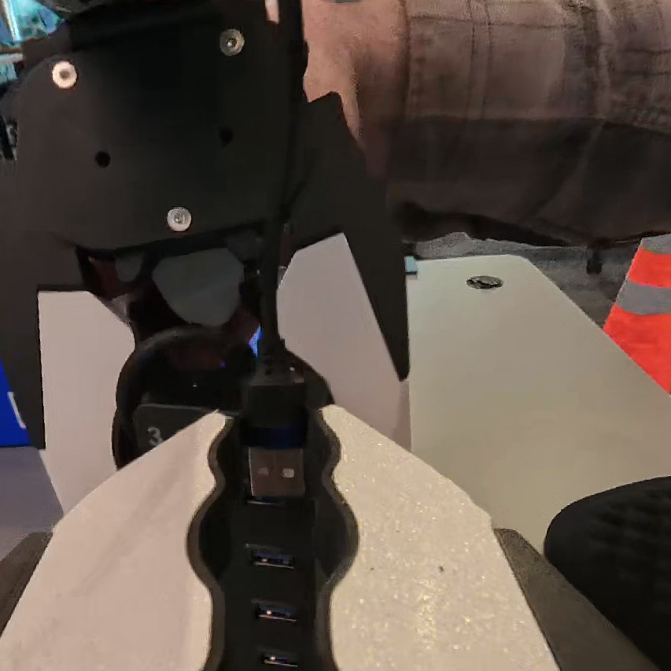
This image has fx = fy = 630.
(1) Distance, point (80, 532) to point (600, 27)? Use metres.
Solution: 0.259 metres
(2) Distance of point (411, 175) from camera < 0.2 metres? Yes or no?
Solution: no
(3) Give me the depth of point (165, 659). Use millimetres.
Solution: 65 millimetres
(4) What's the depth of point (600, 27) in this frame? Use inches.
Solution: 10.5 inches
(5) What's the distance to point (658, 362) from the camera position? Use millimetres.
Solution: 1424 millimetres
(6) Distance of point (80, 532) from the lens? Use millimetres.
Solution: 85 millimetres
